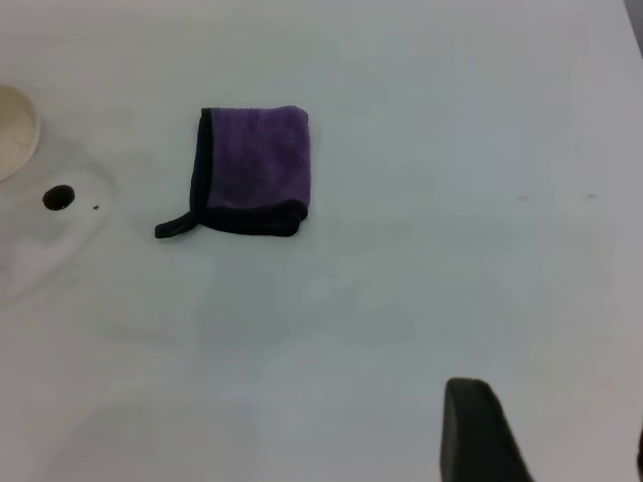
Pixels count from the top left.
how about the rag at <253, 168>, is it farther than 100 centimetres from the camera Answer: no
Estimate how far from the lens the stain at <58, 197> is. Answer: around 57.0 centimetres
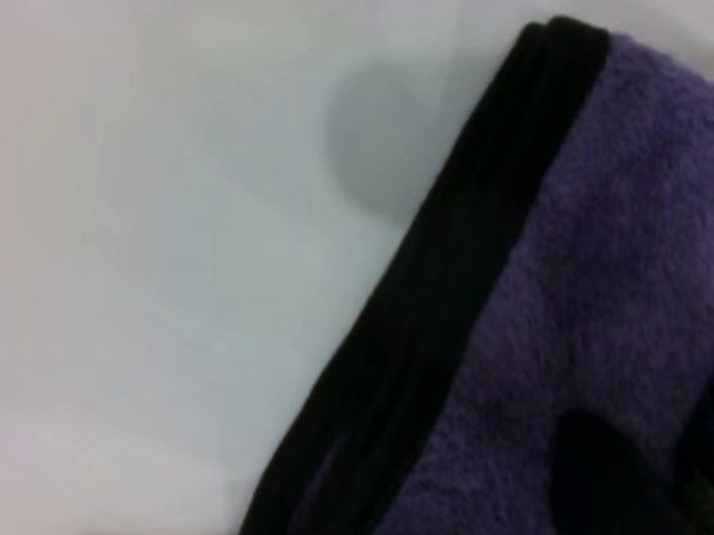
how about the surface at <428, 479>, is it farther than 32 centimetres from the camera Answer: no
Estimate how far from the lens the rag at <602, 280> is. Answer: around 12.8 centimetres
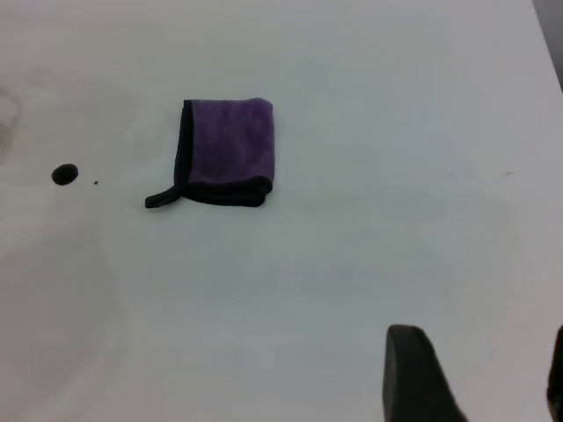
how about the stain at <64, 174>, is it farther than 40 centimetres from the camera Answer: yes
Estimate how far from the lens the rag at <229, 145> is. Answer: around 57.4 centimetres
